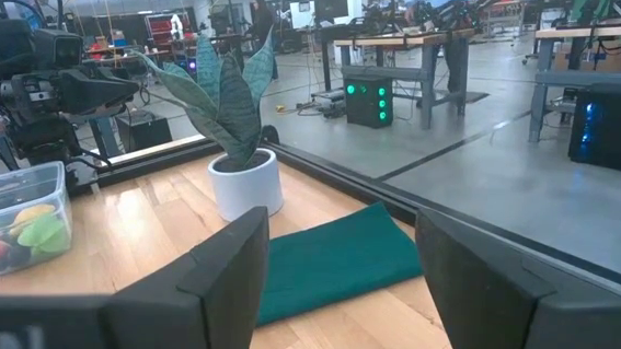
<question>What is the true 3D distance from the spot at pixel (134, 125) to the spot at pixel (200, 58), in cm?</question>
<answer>218.4 cm</answer>
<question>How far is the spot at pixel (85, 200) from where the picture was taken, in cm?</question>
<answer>60.7 cm</answer>
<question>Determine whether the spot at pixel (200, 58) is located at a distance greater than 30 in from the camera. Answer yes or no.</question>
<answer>no</answer>
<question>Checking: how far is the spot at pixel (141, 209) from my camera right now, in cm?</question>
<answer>55.6 cm</answer>
